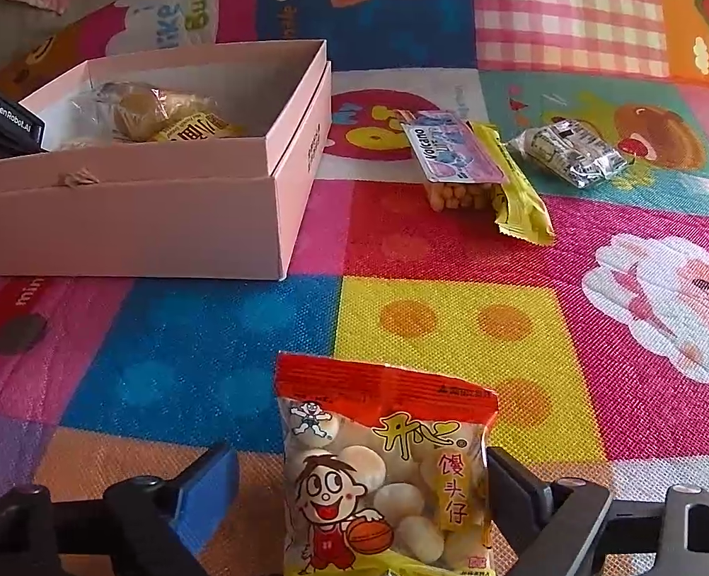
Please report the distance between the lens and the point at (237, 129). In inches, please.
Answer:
11.1 in.
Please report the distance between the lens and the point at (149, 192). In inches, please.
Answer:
8.4 in.
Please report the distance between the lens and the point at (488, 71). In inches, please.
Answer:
17.2 in.
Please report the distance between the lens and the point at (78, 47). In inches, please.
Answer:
18.3 in.
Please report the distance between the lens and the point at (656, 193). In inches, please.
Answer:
12.7 in.
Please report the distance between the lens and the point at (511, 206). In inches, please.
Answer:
10.2 in.
